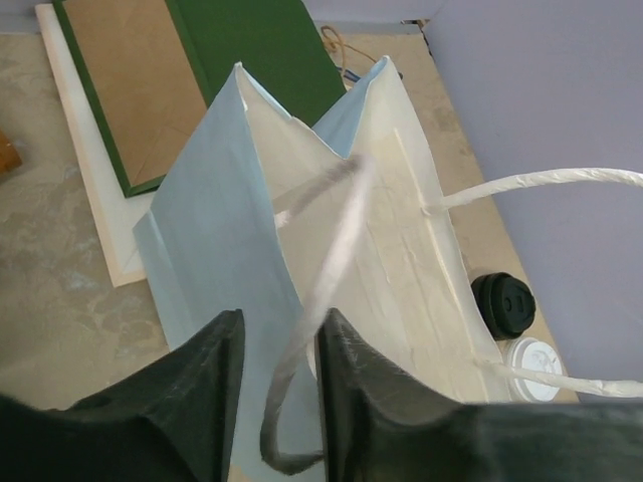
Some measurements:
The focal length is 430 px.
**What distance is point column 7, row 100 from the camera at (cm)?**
36.4

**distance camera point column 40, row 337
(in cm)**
32.9

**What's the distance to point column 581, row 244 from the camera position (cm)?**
62.1

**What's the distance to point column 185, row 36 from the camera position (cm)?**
40.5

